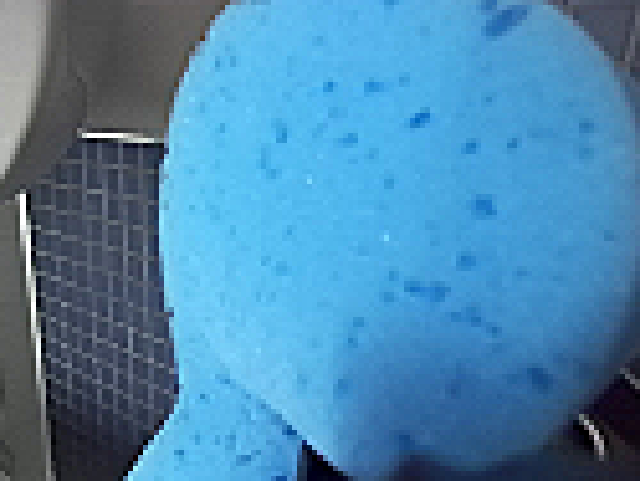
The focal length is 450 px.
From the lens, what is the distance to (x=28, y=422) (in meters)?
1.009

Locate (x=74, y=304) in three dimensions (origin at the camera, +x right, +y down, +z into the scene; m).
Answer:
(-0.518, 0.135, 0.893)

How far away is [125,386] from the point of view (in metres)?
0.867

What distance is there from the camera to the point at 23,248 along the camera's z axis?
3.047ft

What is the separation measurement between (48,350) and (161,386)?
36.9 centimetres

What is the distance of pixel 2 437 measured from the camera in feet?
3.154

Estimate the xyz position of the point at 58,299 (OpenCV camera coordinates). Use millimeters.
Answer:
(-567, 128, 917)

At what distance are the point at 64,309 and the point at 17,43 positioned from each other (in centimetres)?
84.4

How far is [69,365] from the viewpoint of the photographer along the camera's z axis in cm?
94.8

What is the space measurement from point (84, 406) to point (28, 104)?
919mm

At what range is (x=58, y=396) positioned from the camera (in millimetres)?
999

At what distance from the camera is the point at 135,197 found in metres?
0.748

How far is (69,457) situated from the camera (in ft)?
3.398

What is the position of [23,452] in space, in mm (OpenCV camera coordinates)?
(-723, 520, 1013)

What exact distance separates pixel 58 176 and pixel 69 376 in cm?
45.6

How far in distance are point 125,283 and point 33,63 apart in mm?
640

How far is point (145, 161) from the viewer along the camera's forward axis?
0.722m

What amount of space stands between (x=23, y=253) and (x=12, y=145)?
82.4cm
